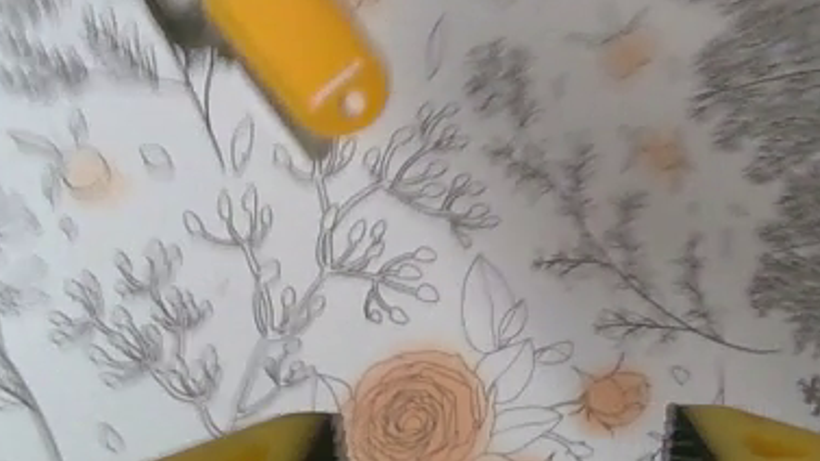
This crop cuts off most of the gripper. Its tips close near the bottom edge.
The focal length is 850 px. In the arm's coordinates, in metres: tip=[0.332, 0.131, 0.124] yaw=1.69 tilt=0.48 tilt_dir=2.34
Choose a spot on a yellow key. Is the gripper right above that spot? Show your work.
Yellow key: at (294, 35)
Going straight down, the gripper lands at: (320, 221)
Gap right in the image ≈ -0.004 m
Gap up in the image ≈ 0.042 m
Image right, in the arm's axes = (cos(yaw), sin(yaw)) = (cos(1.69), sin(1.69)) = (-0.119, 0.993)
Image up, in the arm's axes = (-sin(yaw), cos(yaw)) = (-0.993, -0.119)
Move = gap right × image right + gap up × image up = -0.004 × (-0.119, 0.993) + 0.042 × (-0.993, -0.119) = (-0.041, -0.009) m
Target = tip + move = (0.332, 0.131) + (-0.041, -0.009) = (0.291, 0.122) m
Distance to move = √((-0.041)² + (-0.009)²) = 0.042 m
Lined up (within 0.02 m)? 0.042 ≥ 0.02, so no
